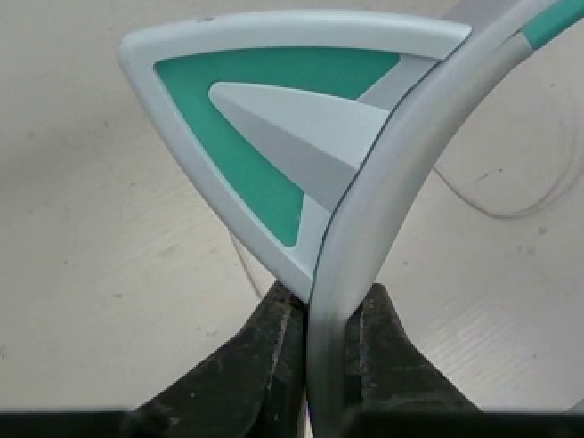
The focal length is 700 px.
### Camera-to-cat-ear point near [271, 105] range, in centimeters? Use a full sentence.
The depth of the cat-ear point near [271, 105] is 11.0 cm.

